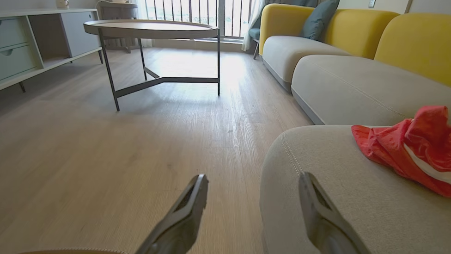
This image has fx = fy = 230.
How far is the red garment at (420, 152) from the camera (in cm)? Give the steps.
Actual size: about 10.7 cm
Edges: (407, 178), (444, 106)
Apparent size = sqrt((444 - 407)^2 + (178 - 106)^2) = 81 px
Distance from the camera = focal length * actual size / apparent size = 230 * 10.7 / 81 = 30.4 cm
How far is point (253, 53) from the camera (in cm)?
333.8
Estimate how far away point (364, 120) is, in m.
0.823
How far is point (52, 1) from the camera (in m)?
2.052
